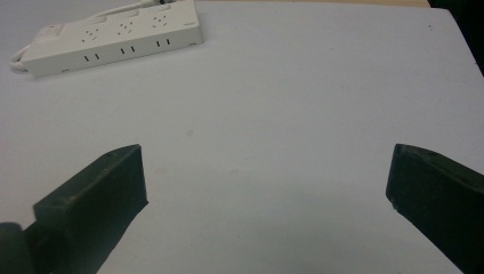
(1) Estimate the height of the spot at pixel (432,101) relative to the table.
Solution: around 0.0 centimetres
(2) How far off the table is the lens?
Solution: around 16.1 centimetres
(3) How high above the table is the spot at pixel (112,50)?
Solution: around 1.7 centimetres
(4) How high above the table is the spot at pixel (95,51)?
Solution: around 1.9 centimetres
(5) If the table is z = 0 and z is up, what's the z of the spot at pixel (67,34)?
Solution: around 2.5 centimetres
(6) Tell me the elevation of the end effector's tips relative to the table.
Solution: around 7.1 centimetres
